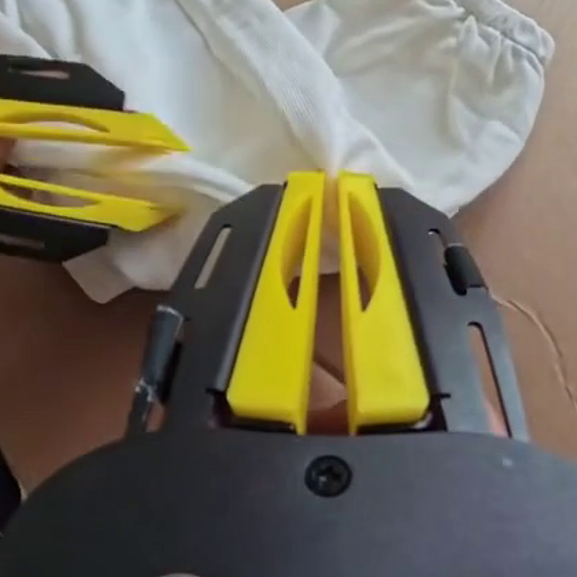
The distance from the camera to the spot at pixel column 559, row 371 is 0.230 m.
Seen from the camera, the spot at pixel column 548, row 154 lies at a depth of 0.248 m.
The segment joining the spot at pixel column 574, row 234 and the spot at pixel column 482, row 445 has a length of 0.266 m.
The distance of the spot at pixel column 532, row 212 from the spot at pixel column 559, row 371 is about 0.117 m.
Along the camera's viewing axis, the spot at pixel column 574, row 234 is 0.238 m out.
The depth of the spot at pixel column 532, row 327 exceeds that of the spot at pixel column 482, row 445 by 0.184 m.
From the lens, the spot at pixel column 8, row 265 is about 0.325 m away.
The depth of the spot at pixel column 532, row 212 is 0.247 m.
